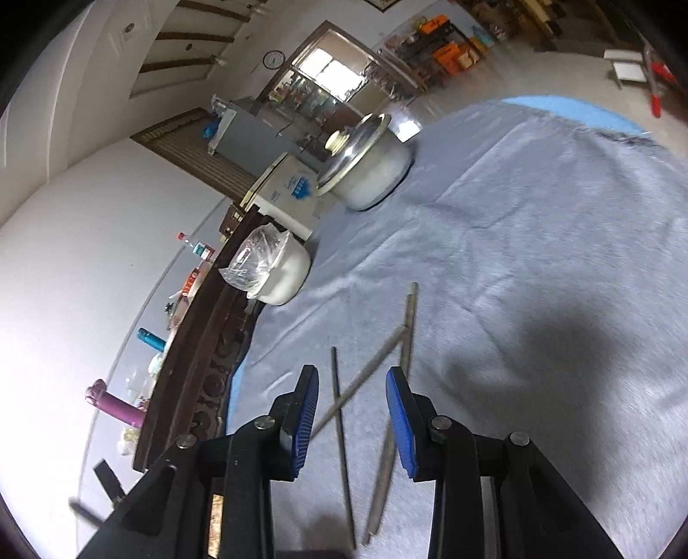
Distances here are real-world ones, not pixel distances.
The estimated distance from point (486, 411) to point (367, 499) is 5.0 inches.
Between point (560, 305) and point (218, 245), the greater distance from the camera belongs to point (218, 245).
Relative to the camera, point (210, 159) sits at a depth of 95.1 inches.
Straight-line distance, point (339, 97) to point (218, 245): 137.4 inches.
